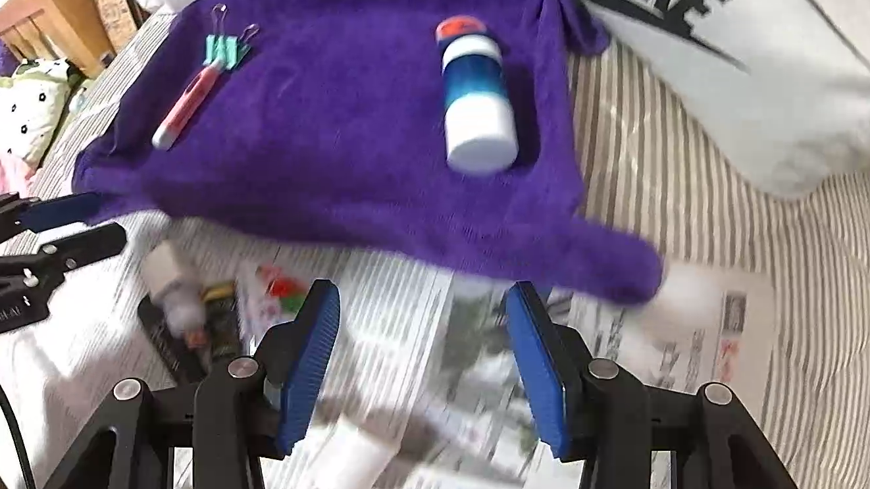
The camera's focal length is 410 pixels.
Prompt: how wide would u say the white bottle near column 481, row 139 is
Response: 0.032m

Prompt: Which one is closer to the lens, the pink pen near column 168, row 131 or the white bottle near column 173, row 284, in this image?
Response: the white bottle

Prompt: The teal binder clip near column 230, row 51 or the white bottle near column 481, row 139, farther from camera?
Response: the teal binder clip

